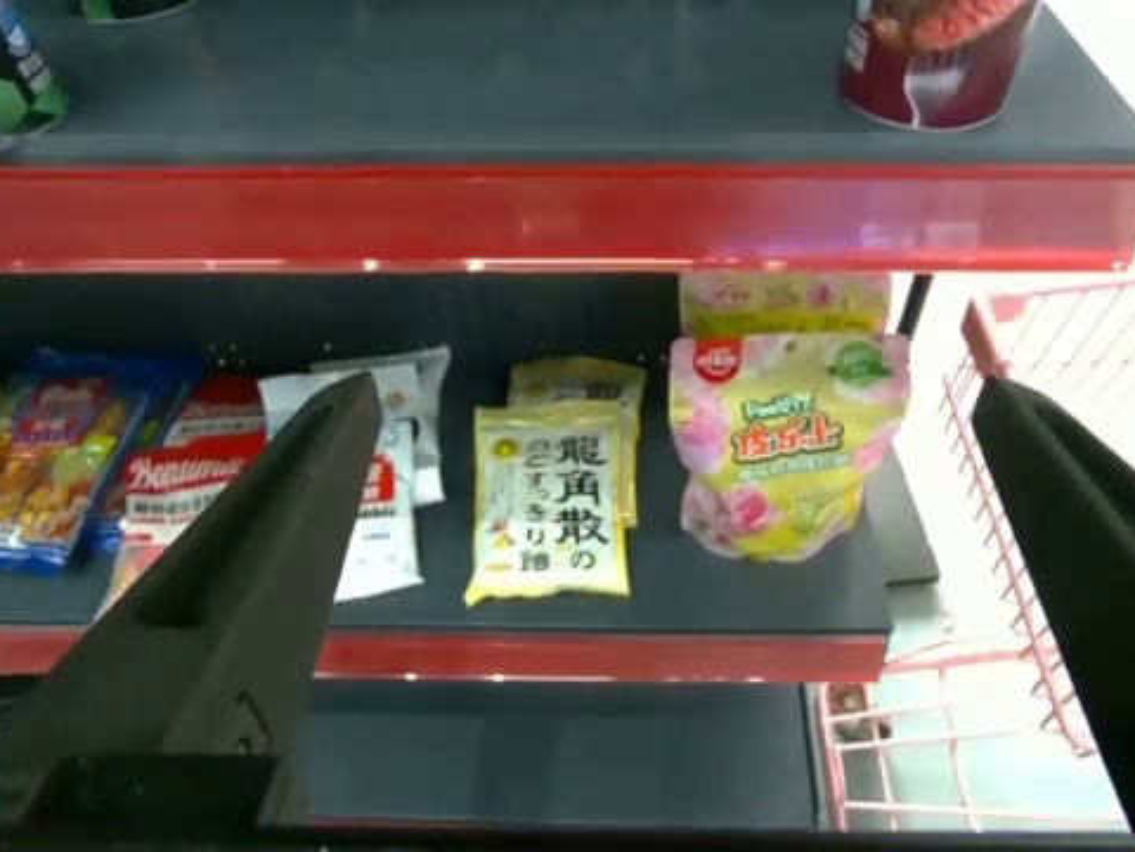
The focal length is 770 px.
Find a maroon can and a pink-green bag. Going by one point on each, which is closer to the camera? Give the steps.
Maroon can: pixel (937, 60), depth ~ 28.5 cm
Pink-green bag: pixel (788, 439), depth ~ 58.9 cm
Compare the depths: 28.5 < 58.9
Closer to the camera: maroon can
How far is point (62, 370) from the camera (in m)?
0.770
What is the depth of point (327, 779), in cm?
93.9
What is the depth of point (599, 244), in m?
0.306
